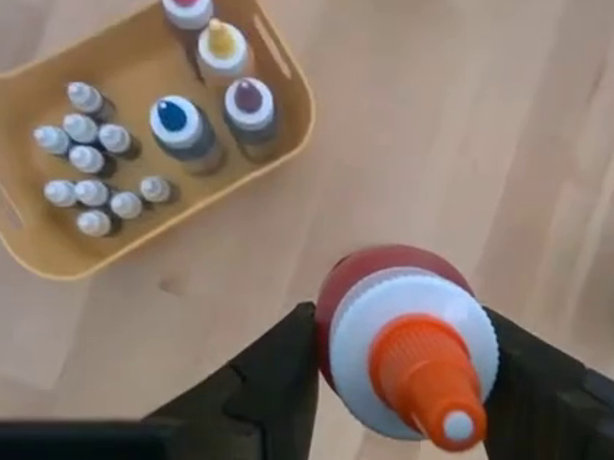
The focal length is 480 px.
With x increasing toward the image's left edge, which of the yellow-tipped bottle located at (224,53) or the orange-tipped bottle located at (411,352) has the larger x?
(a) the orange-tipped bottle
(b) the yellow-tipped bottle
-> b
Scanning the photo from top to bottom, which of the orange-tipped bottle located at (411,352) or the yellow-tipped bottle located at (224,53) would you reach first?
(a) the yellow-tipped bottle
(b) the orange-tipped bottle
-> a
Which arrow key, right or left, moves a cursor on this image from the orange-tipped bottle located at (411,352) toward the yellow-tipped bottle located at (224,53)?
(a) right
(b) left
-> b
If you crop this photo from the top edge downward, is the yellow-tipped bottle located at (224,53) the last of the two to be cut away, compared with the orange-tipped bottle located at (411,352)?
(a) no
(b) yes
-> a
